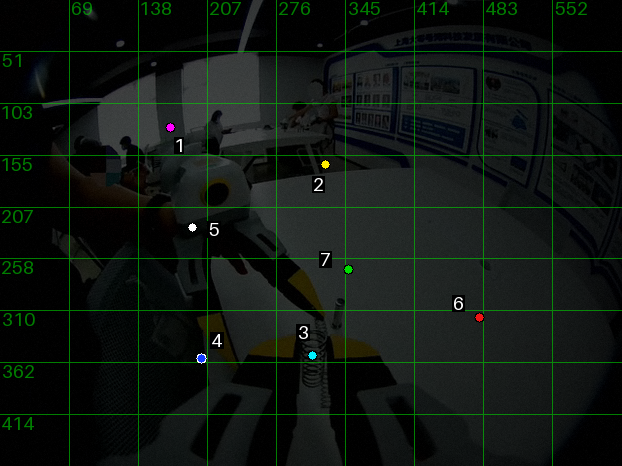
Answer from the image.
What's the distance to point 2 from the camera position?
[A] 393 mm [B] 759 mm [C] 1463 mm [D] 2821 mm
[D] 2821 mm
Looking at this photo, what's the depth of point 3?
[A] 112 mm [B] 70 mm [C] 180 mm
[A] 112 mm
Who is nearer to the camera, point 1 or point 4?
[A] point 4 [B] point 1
[A] point 4
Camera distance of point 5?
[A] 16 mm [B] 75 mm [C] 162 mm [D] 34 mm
[C] 162 mm
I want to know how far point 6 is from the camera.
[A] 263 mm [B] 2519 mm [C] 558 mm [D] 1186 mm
[A] 263 mm
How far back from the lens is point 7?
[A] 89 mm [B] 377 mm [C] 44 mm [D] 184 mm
[B] 377 mm
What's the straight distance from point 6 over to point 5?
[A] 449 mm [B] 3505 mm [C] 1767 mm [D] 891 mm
[A] 449 mm
